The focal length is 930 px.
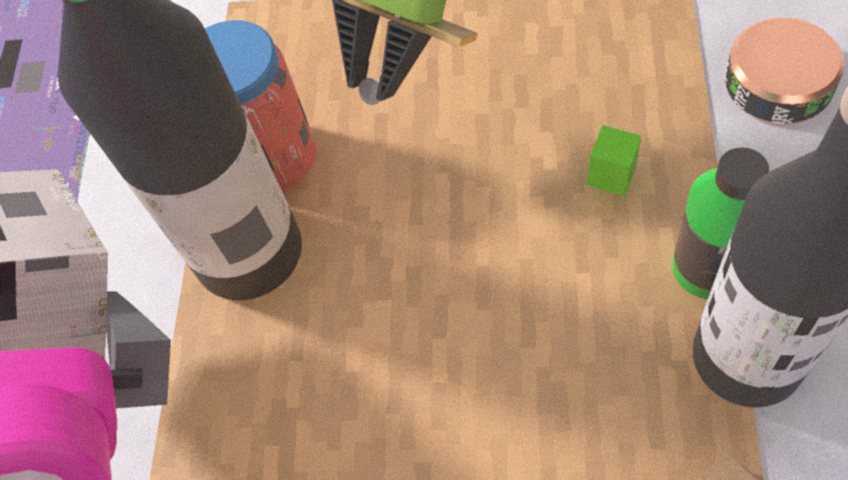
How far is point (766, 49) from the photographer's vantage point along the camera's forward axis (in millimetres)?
726

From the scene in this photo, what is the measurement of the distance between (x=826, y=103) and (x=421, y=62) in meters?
0.33

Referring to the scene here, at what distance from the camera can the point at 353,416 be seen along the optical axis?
655 mm

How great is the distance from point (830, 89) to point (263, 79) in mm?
424

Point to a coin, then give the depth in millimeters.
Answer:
[369, 91], 664 millimeters

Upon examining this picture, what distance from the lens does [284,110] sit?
0.68 meters

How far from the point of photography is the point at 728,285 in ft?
1.74

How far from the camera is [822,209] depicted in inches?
17.25

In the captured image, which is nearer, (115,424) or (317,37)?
(115,424)

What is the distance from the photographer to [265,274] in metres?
0.69

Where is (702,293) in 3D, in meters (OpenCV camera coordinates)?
(0.198, 0.038, 0.661)

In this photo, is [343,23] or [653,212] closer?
[343,23]

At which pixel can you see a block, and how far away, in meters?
(613, 160), 0.682 meters

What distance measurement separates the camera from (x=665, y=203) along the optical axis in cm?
70.8

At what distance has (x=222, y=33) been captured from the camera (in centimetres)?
66.5

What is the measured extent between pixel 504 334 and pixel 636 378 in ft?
0.32

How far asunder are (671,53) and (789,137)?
119mm

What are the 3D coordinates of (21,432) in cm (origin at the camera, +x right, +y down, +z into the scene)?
(-16.6, 8.0, 38.4)

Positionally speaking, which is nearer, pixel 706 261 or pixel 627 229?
pixel 706 261
